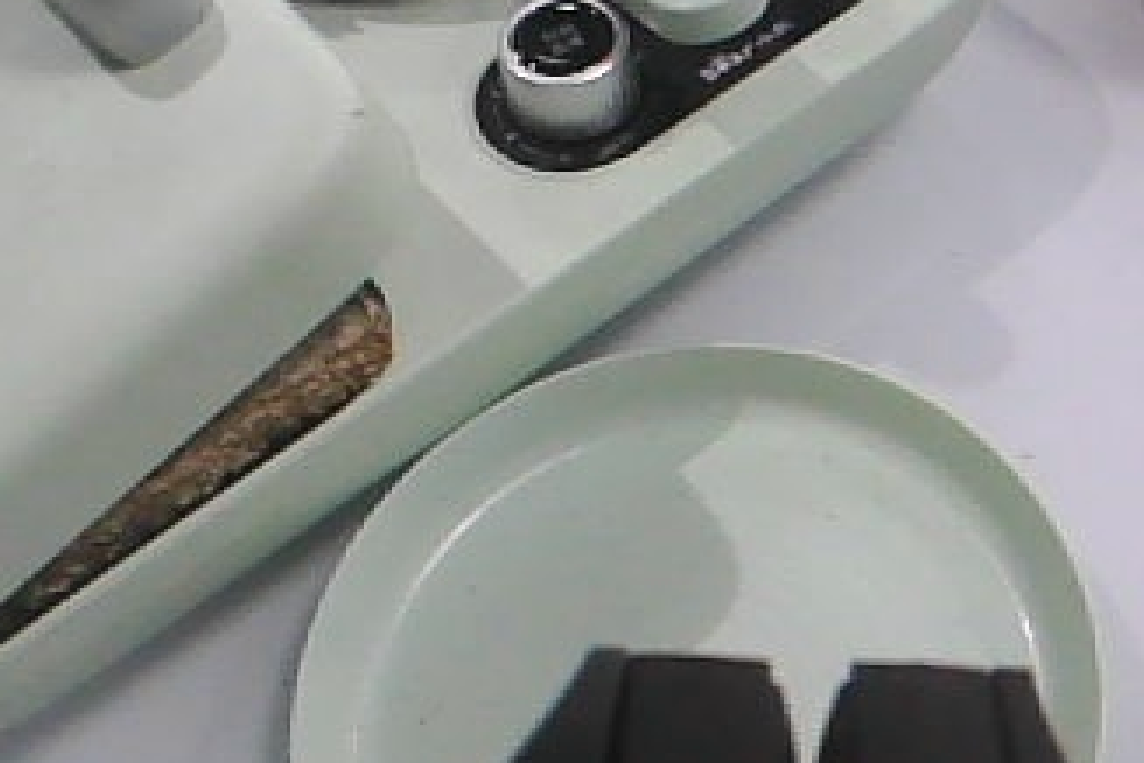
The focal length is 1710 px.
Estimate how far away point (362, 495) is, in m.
0.43
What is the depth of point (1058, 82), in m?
0.52
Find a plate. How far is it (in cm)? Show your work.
Pixel: (785, 509)
Edge pixels: (302, 667), (1053, 533)
Apparent size = √((1053 − 302)² + (667 − 533)²) = 763 px
Actual size ≈ 17.8 cm
Depth = focal length × actual size / apparent size = 1710 × 17.8 / 763 = 39.9 cm
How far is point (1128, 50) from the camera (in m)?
0.52
